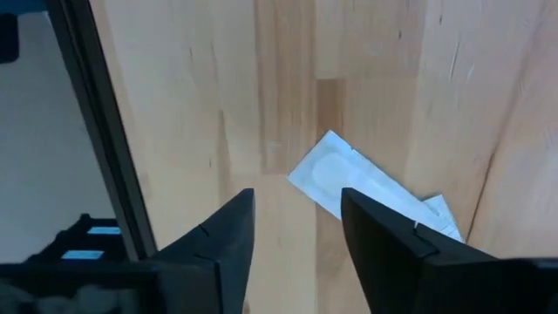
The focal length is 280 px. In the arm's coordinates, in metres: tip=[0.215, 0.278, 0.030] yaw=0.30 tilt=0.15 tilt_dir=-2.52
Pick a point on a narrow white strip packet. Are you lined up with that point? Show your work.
Narrow white strip packet: pixel (350, 178)
Going straight down, the gripper lands at: (309, 164)
Offset right in the image ≈ 0.021 m
Offset up in the image ≈ -0.007 m
Image right, in the arm's axes = (cos(yaw), sin(yaw)) = (cos(0.30), sin(0.30)) = (0.955, 0.296)
Image up, in the arm's axes = (-sin(yaw), cos(yaw)) = (-0.296, 0.955)
Move = offset right * image right + offset up * image up = 0.021 * (0.955, 0.296) + (-0.007) * (-0.296, 0.955) = (0.022, 0.000) m
Target = tip + move = (0.215, 0.278) + (0.022, 0.000) = (0.237, 0.278) m
Distance to move = sqrt(0.022^2 + 0.000^2) = 0.022 m
Lined up (within 0.02 m)? 0.022 >= 0.02, so no
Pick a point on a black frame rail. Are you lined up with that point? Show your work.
Black frame rail: pixel (96, 131)
Going straight down, the gripper lands at: (309, 164)
Offset right in the image ≈ -0.107 m
Offset up in the image ≈ 0.015 m
Image right, in the arm's axes = (cos(yaw), sin(yaw)) = (cos(0.30), sin(0.30)) = (0.955, 0.296)
Image up, in the arm's axes = (-sin(yaw), cos(yaw)) = (-0.296, 0.955)
Move = offset right * image right + offset up * image up = -0.107 * (0.955, 0.296) + 0.015 * (-0.296, 0.955) = (-0.107, -0.017) m
Target = tip + move = (0.215, 0.278) + (-0.107, -0.017) = (0.108, 0.261) m
Distance to move = sqrt((-0.107)^2 + (-0.017)^2) = 0.108 m
Lined up (within 0.02 m)? 0.108 >= 0.02, so no
